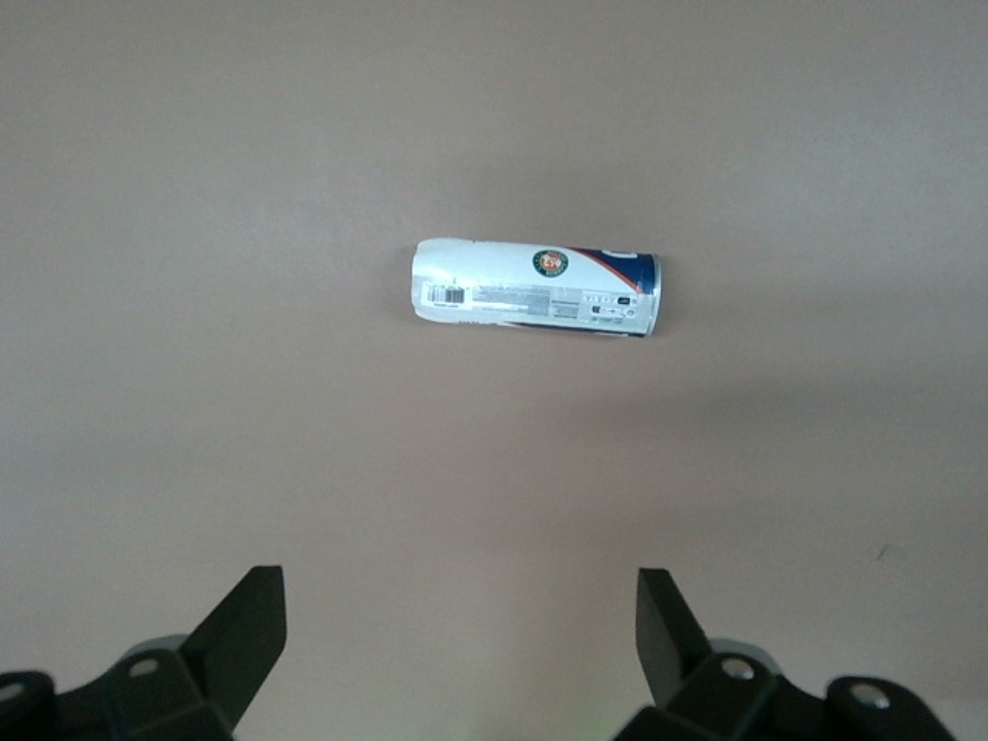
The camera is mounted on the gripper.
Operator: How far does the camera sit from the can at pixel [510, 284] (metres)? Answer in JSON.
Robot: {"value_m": 0.503}
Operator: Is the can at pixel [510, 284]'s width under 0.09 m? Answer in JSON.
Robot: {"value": true}
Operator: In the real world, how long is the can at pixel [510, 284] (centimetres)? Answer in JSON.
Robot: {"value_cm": 20.8}
